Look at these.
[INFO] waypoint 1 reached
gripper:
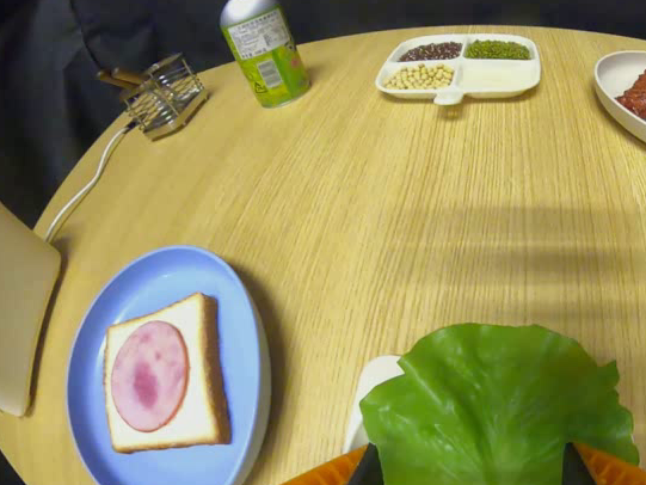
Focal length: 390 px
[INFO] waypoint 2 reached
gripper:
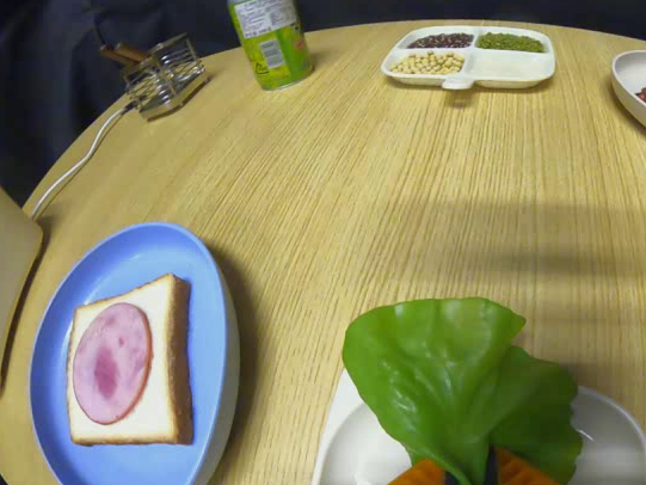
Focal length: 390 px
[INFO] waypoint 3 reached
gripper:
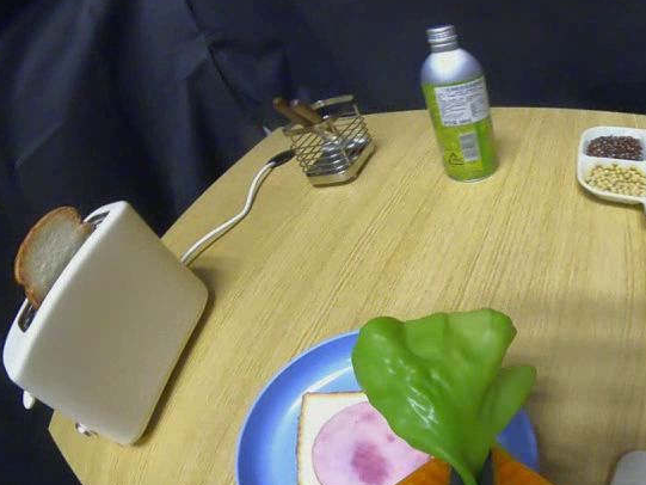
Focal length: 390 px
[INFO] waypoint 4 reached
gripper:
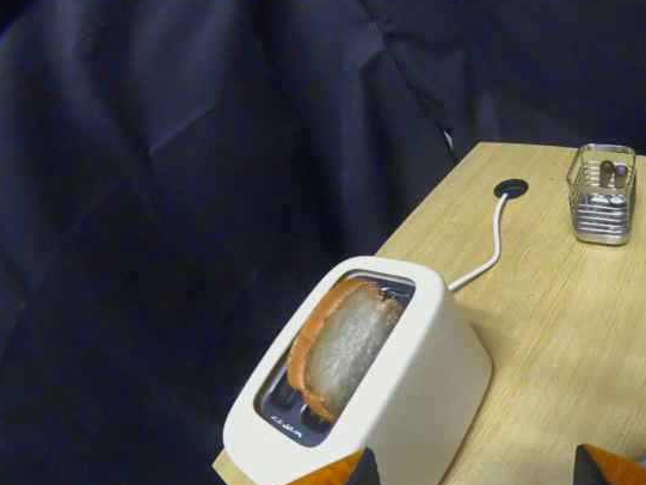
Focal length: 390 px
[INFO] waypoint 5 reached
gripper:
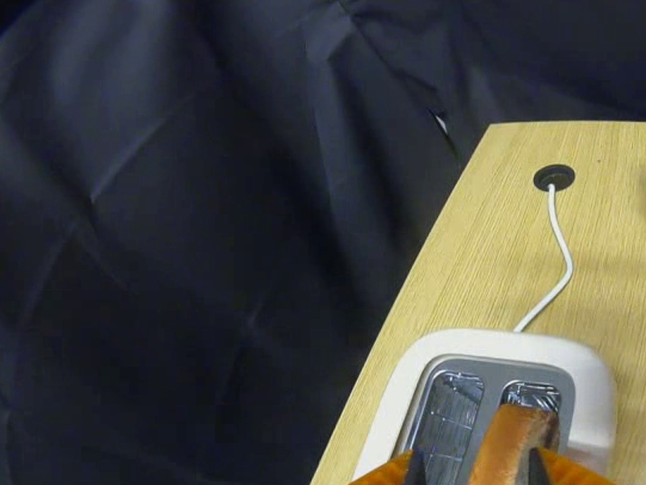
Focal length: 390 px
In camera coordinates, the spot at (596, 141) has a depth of 43.3 cm.
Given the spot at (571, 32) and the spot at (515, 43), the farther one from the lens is the spot at (515, 43).
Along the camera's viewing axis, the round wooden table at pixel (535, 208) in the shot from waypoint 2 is 20.0 cm out.
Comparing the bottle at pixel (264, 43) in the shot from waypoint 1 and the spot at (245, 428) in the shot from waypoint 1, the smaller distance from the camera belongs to the spot at (245, 428) in the shot from waypoint 1.
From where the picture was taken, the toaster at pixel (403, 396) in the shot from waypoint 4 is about 22.4 cm away.
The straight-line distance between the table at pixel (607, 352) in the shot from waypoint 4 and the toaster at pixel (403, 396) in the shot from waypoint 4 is 23.1 cm.
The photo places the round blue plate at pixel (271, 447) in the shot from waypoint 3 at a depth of 24.5 cm.
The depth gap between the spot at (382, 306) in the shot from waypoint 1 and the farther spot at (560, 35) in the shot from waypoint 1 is 14.9 cm.
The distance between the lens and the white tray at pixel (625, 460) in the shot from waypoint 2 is 9.7 cm.
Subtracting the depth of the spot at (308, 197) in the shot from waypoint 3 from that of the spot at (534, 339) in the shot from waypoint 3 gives -30.1 cm.
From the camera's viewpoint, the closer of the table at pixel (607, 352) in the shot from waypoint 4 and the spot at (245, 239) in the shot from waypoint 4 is the table at pixel (607, 352) in the shot from waypoint 4.
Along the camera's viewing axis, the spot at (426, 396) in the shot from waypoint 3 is 12.3 cm out.
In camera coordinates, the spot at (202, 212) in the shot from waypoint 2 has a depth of 30.5 cm.
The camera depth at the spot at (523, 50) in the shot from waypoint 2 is 30.2 cm.
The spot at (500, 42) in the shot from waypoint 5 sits 61.8 cm from the camera.
